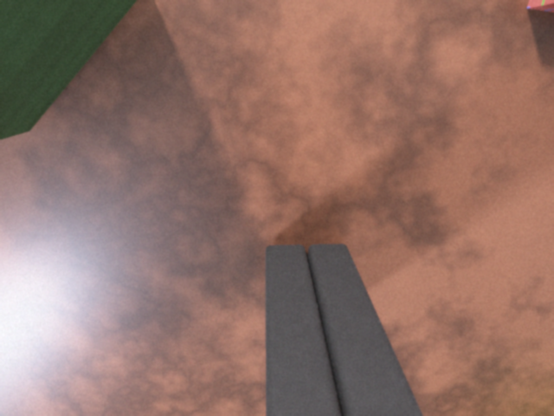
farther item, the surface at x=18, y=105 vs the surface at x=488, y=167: The surface at x=488, y=167
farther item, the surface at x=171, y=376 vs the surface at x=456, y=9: The surface at x=171, y=376
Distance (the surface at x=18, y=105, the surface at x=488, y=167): 10.4 cm
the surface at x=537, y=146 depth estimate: 8.8 cm
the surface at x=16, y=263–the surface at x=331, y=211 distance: 8.6 cm
